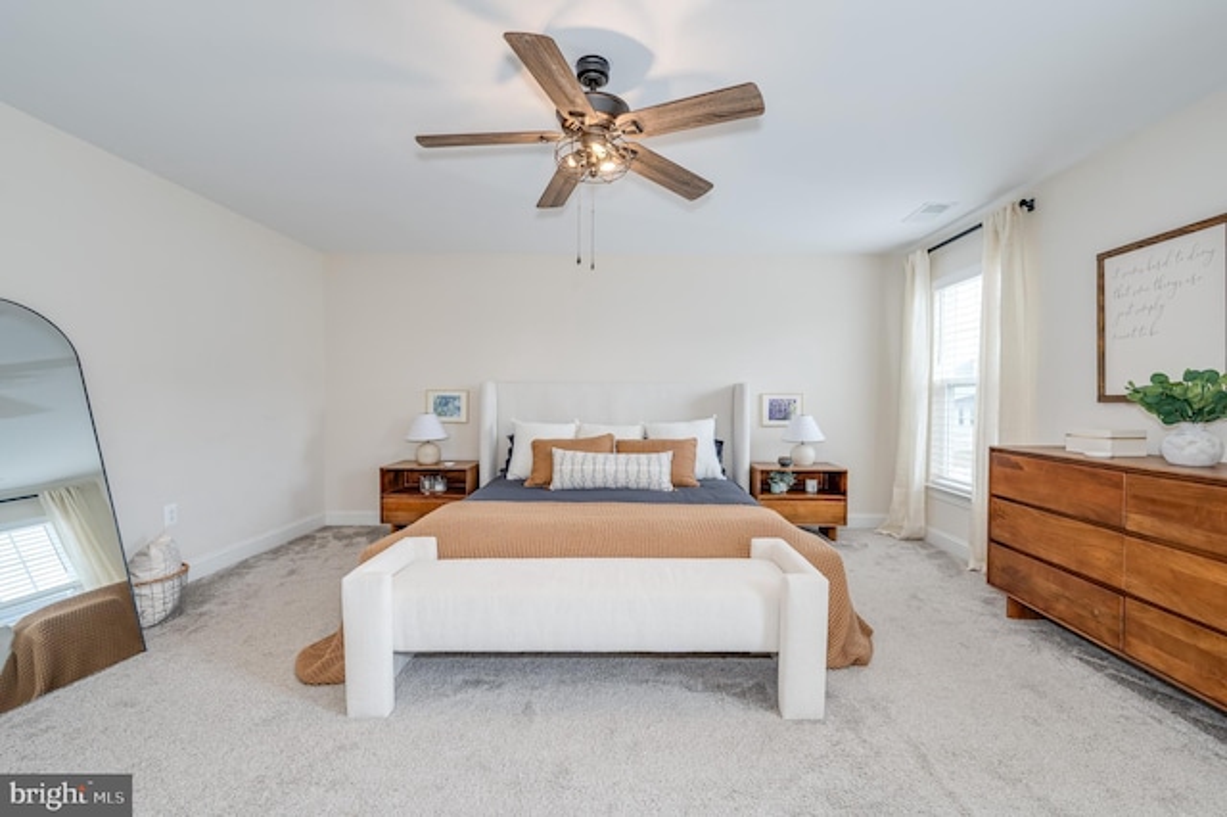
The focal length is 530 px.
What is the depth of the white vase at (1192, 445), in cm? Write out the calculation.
Edges: (1159, 448), (1224, 448)
Actual size ≈ 25.8 cm
Size in pixels = 1224 - 1159 = 65 px
Distance = focal length · actual size / size in pixels = 530 · 25.8 / 65 = 210.4 cm
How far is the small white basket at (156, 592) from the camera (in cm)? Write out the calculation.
Edges: (133, 595), (188, 572)
Actual size ≈ 30.3 cm
Size in pixels = √((188 - 133)² + (595 - 572)²) = 60 px
Distance = focal length · actual size / size in pixels = 530 · 30.3 / 60 = 267.6 cm
